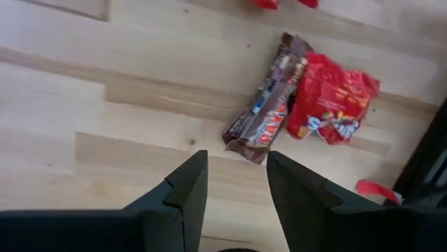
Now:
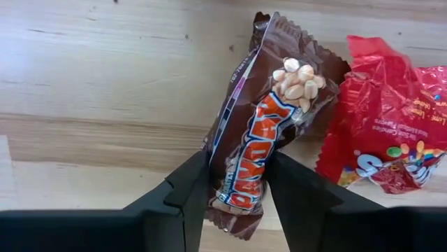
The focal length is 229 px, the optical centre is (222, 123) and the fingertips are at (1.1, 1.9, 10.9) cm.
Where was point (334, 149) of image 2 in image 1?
[297, 113]
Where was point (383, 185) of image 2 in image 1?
[326, 139]
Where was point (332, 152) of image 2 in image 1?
[296, 115]
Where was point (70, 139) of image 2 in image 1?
[142, 91]
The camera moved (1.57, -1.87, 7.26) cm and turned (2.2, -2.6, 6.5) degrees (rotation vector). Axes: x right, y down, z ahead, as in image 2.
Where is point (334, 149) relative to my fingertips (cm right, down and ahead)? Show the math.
Match in image 1: (297, 113)
Lens distortion: small
Without the rotation = (297, 113) rotated by (-2.2, 2.6, -6.5) degrees = (307, 113)
Shift in y = 113 - 149 = -36 px
Pixels from centre = 113 - 123 = -10 px
Depth = (focal length * move down - pixels from centre * move ahead) / shift = (229 * (-1.87) - (-10) * 7.26) / (-36) = (-428.23 - (-72.6)) / (-36) = -355.63 / (-36) = 9.9 cm
Right of the camera = (x - centre x) * depth / focal length = (334 - 222) * 9.9 / 229 = 4.8 cm
Down from the camera = (y - centre y) * depth / focal length = (149 - 123) * 9.9 / 229 = 1.1 cm
Offset = (right, down, depth) - fingertips = (4.8, 1.1, 9.9) - (1.1, 1.9, 10.9) = (3.7, -0.8, -1.0) cm
If I closed now, would that point be between the fingertips? maybe
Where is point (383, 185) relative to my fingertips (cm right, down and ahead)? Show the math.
Match in image 1: (326, 139)
Lens distortion: small
Without the rotation = (326, 139) rotated by (-2.2, 2.6, -6.5) degrees = (341, 136)
Shift in y = 136 - 185 = -49 px
Pixels from centre = 136 - 123 = 13 px
Depth = (focal length * move down - pixels from centre * move ahead) / shift = (229 * (-1.87) - 13 * 7.26) / (-49) = (-428.23 - 94.38) / (-49) = -522.61 / (-49) = 10.7 cm
Right of the camera ≈ 7.7 cm
Down from the camera ≈ 2.9 cm
Offset = (right, down, depth) - fingertips = (7.7, 2.9, 10.7) - (1.1, 1.9, 10.9) = (6.6, 1.0, -0.2) cm
If I closed now, would that point be between the fingertips? no
